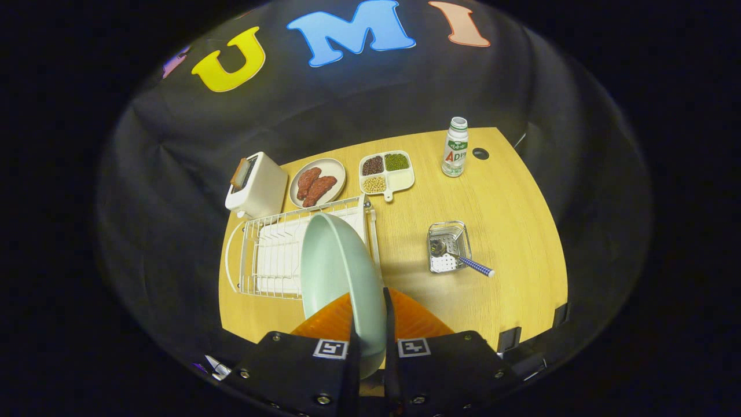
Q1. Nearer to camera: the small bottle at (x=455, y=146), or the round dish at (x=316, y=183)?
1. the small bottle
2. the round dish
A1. 1. the small bottle

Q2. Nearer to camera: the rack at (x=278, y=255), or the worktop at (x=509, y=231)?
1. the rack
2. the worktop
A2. 2. the worktop

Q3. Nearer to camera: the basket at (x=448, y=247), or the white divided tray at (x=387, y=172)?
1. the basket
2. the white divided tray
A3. 1. the basket

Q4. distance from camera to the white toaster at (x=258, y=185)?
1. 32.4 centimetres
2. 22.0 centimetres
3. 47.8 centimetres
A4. 3. 47.8 centimetres

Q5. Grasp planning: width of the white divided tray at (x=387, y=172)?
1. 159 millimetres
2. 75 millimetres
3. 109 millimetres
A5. 1. 159 millimetres

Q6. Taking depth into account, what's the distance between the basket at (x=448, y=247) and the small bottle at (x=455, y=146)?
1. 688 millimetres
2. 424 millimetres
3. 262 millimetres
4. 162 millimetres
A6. 3. 262 millimetres

